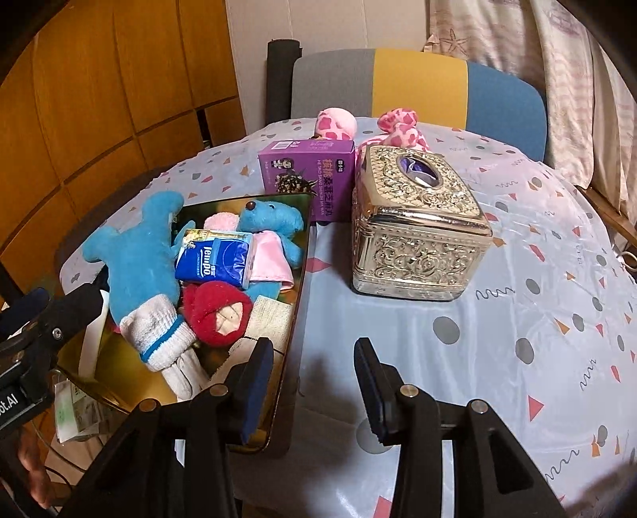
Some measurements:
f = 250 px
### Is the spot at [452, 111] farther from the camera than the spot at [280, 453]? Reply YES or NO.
YES.

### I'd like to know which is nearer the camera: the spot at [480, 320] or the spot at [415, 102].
spot at [480, 320]

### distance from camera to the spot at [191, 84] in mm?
845

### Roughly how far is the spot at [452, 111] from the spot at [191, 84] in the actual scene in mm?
1222

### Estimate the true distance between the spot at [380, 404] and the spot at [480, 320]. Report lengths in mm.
208

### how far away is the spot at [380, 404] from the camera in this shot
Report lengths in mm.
73

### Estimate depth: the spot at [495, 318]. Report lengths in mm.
212

